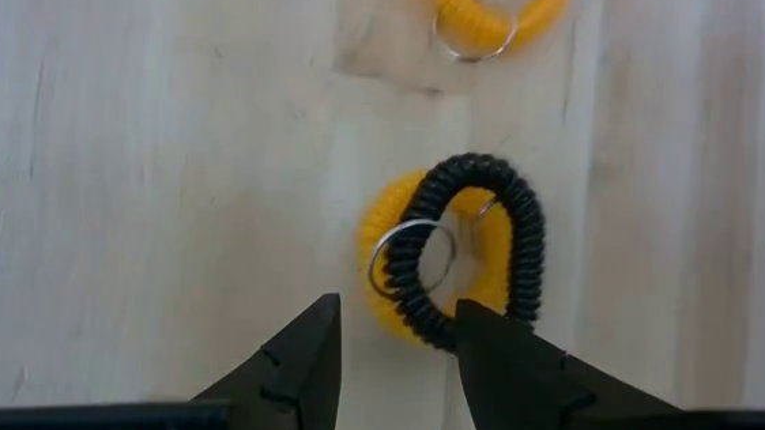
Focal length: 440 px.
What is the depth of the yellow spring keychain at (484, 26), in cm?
13.5
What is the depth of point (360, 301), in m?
0.128
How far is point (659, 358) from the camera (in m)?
0.156
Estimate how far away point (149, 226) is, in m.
0.114
